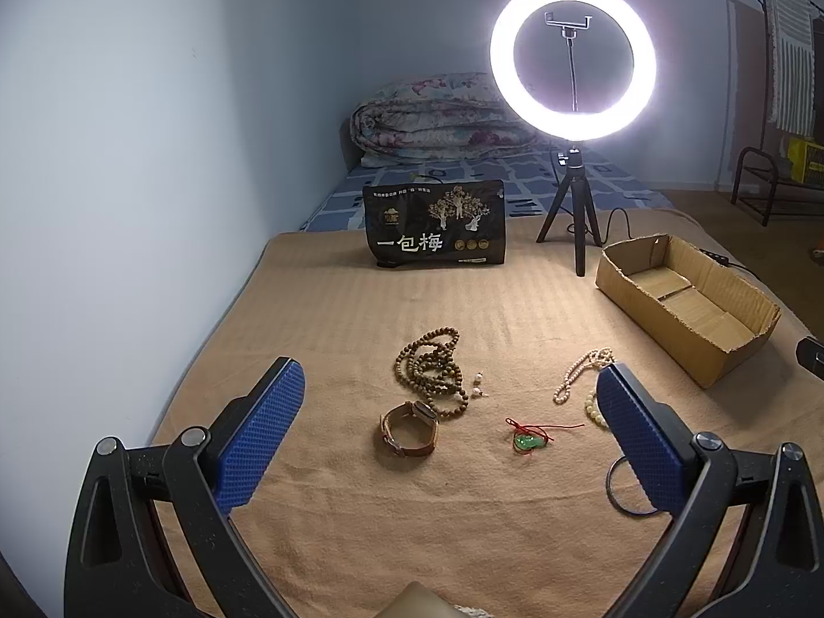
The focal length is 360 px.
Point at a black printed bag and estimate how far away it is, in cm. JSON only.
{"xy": [424, 222], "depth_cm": 59.0}
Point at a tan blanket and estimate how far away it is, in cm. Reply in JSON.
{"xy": [524, 539], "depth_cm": 22.2}
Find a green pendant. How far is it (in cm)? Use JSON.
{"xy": [524, 443], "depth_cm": 30.6}
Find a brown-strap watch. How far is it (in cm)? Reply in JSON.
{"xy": [412, 409], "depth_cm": 34.5}
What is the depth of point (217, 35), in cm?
45.7
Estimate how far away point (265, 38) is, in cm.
63.4
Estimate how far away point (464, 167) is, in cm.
121.7
